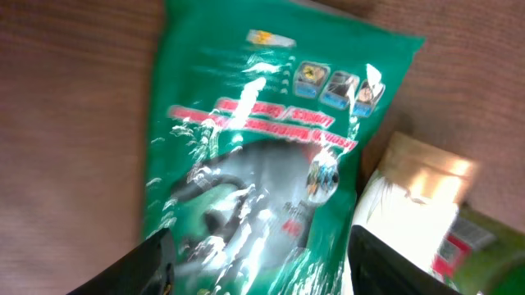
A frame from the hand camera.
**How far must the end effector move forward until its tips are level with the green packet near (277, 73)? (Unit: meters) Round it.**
~0.07 m

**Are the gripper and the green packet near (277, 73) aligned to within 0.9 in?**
No

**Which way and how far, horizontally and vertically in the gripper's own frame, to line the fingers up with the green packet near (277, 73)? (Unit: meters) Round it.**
Right 0.01 m / up 0.05 m

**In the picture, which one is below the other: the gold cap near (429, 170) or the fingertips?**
The fingertips

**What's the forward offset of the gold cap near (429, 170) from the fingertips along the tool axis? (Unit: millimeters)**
~56 mm

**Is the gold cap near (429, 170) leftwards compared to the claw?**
No

